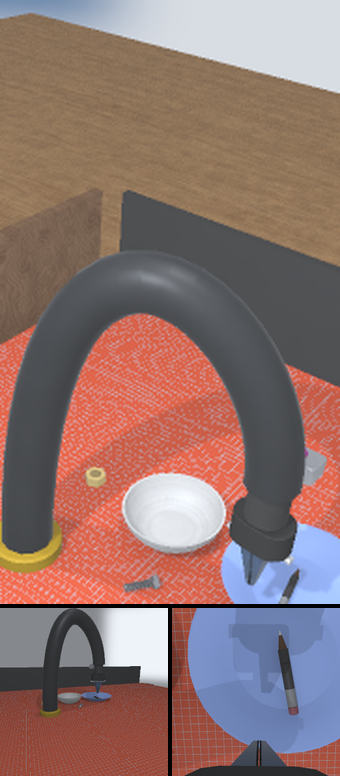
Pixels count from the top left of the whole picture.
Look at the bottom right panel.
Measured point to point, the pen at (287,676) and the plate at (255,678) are 0.035 metres apart.
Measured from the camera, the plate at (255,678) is 0.182 metres away.
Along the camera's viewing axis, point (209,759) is 0.203 metres out.
